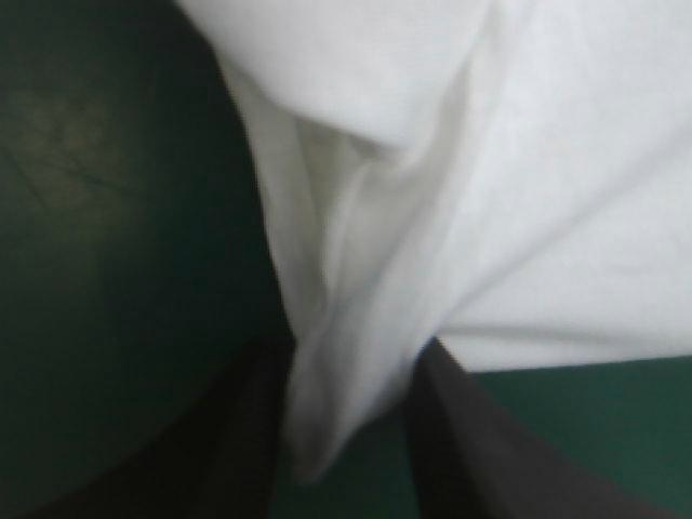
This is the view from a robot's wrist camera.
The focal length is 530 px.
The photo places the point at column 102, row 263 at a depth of 0.111 meters.
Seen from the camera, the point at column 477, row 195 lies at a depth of 0.109 meters.
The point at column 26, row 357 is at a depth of 0.116 meters.
